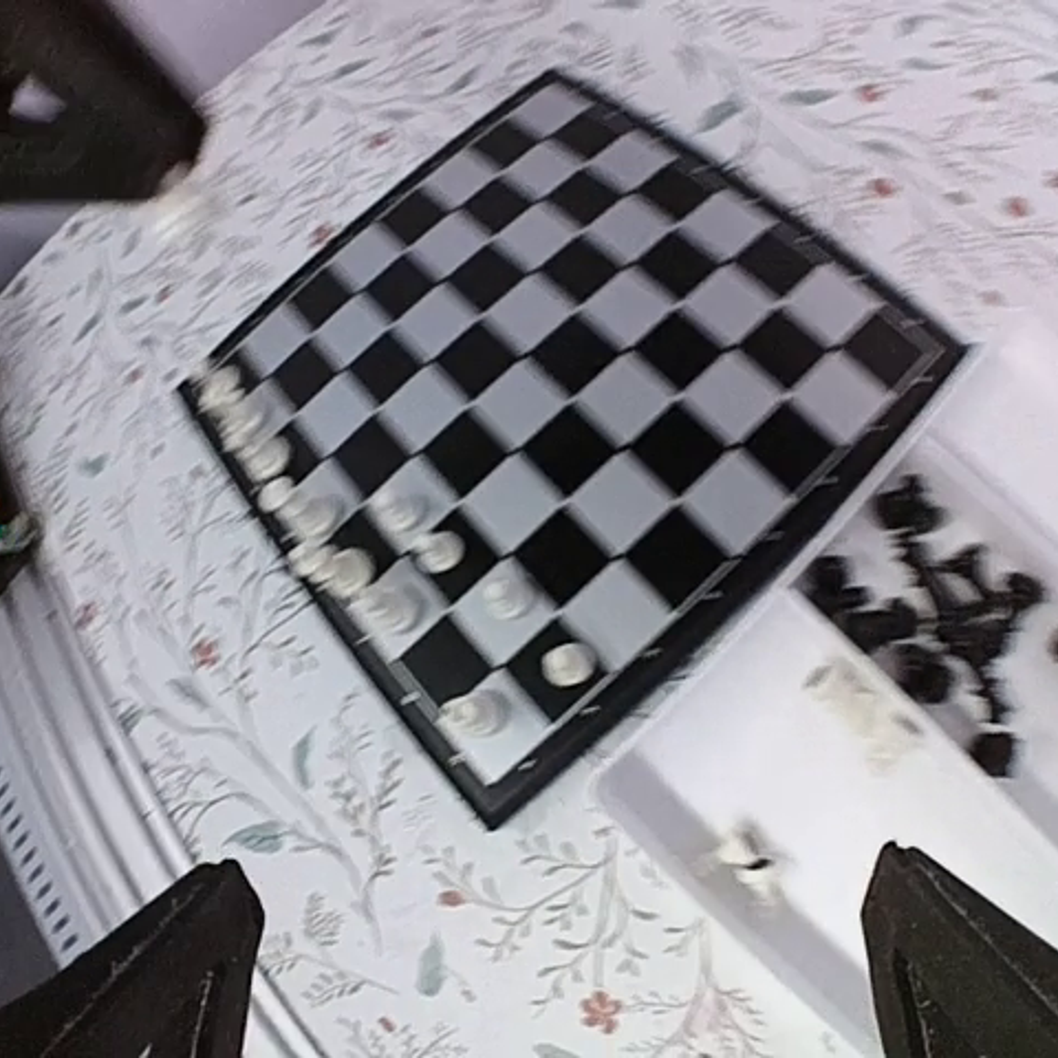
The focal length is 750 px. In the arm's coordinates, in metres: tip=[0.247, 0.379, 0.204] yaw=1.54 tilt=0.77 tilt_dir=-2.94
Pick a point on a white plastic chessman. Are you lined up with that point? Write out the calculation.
White plastic chessman: at (567, 666)
Where the gripper would land if lowered straight down: (669, 805)
Error right in the image ≈ -0.035 m
Error up in the image ≈ 0.054 m
Image right, in the arm's axes = (cos(yaw), sin(yaw)) = (cos(1.54), sin(1.54)) = (0.031, 1.000)
Image up, in the arm's axes = (-sin(yaw), cos(yaw)) = (-1.000, 0.031)
Move = error right * image right + error up * image up = -0.035 * (0.031, 1.000) + 0.054 * (-1.000, 0.031) = (-0.055, -0.033) m
Goal = tip + move = (0.247, 0.379) + (-0.055, -0.033) = (0.192, 0.346) m
Distance to move = sqrt((-0.055)^2 + (-0.033)^2) = 0.064 m
Lined up (within 0.02 m)? 0.064 >= 0.02, so no
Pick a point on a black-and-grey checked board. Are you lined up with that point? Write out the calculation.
Black-and-grey checked board: at (629, 380)
Where the gripper would land if lowered straight down: (669, 805)
Error right in the image ≈ -0.005 m
Error up in the image ≈ 0.171 m
Image right, in the arm's axes = (cos(yaw), sin(yaw)) = (cos(1.54), sin(1.54)) = (0.031, 1.000)
Image up, in the arm's axes = (-sin(yaw), cos(yaw)) = (-1.000, 0.031)
Move = error right * image right + error up * image up = -0.005 * (0.031, 1.000) + 0.171 * (-1.000, 0.031) = (-0.171, 0.000) m
Goal = tip + move = (0.247, 0.379) + (-0.171, 0.000) = (0.076, 0.379) m
Distance to move = sqrt((-0.171)^2 + 0.000^2) = 0.171 m
Lined up (within 0.02 m)? 0.171 >= 0.02, so no
